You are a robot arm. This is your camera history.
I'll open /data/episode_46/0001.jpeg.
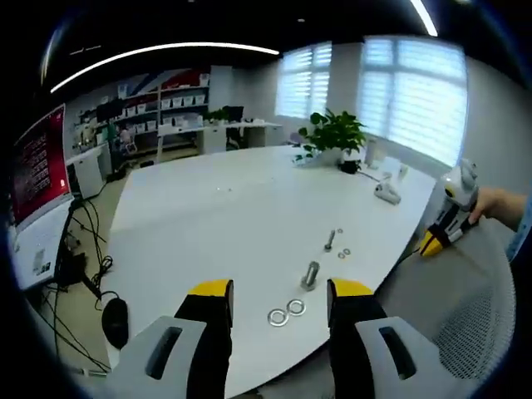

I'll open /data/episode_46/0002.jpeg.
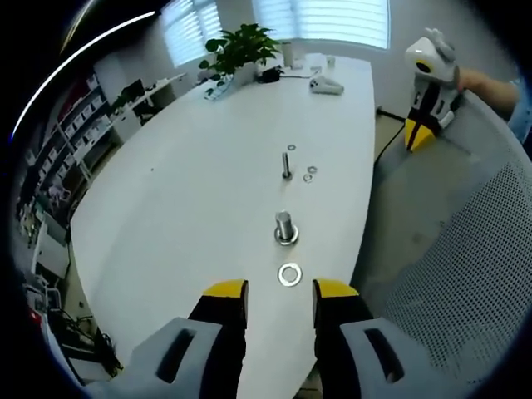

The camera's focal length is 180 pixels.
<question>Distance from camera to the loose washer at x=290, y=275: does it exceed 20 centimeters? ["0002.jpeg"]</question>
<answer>yes</answer>
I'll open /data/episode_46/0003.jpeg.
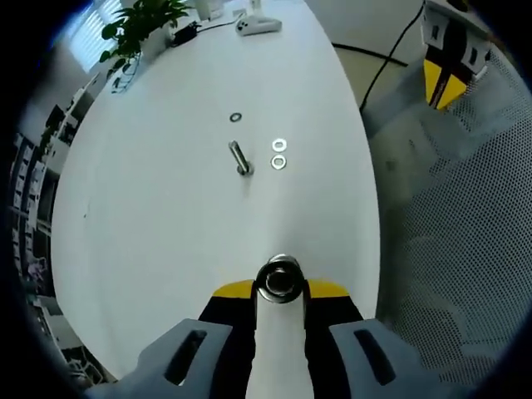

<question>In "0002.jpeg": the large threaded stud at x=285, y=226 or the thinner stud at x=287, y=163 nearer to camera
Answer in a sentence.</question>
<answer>For the large threaded stud at x=285, y=226 versus the thinner stud at x=287, y=163, closer to the camera is the large threaded stud.</answer>
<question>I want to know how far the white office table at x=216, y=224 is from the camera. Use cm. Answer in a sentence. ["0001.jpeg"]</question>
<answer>The distance between the lens and the white office table at x=216, y=224 is 49 centimeters.</answer>
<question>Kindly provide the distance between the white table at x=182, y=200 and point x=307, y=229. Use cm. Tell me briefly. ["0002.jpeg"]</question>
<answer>The white table at x=182, y=200 and point x=307, y=229 are 28 centimeters apart.</answer>
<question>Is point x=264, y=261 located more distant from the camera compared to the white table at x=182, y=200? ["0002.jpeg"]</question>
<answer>no</answer>
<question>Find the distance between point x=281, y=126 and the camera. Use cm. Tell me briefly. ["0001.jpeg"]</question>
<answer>Looking through the camera, point x=281, y=126 is about 356 centimeters away.</answer>
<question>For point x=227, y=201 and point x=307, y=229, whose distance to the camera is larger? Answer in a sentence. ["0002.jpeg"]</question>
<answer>Between point x=227, y=201 and point x=307, y=229, the one lying at greater depth is point x=227, y=201.</answer>
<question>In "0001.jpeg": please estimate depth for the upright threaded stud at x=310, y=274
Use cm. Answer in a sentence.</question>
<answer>The z-distance from the camera to the upright threaded stud at x=310, y=274 is 31 centimeters.</answer>
